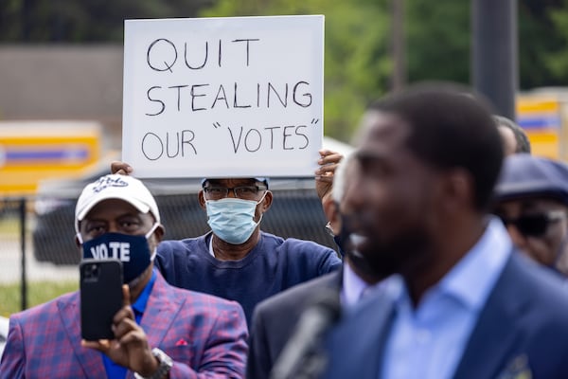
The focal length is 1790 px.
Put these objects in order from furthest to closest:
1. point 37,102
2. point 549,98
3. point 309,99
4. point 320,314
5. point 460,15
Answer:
point 37,102, point 460,15, point 549,98, point 309,99, point 320,314

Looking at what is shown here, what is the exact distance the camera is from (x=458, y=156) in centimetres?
368

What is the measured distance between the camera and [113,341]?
17.4 ft

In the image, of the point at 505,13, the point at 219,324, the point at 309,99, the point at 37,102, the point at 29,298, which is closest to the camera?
the point at 219,324

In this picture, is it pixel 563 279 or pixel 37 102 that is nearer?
pixel 563 279

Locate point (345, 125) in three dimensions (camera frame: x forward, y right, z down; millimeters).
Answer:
(57694, 1969, -2060)

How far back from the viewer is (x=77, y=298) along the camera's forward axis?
19.4 ft

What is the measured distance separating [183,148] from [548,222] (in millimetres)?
3534

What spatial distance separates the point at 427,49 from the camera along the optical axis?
191 feet

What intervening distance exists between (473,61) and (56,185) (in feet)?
43.5

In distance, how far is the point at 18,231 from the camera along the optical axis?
18498mm

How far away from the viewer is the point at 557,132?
35623 mm

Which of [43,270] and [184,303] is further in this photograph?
[43,270]

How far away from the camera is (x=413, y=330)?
374 centimetres

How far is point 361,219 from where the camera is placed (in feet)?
12.3

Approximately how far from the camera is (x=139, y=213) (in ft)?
20.0

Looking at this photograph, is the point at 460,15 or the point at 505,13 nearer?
the point at 505,13

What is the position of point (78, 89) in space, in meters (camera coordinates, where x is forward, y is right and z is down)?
(75.43, -8.68, -4.21)

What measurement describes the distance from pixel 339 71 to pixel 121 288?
47.7 m

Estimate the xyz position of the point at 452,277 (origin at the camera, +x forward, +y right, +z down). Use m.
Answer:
(3.71, 0.35, 0.18)

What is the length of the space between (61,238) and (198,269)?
1155 cm

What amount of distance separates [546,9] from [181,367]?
56.1m

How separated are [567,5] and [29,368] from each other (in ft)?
173
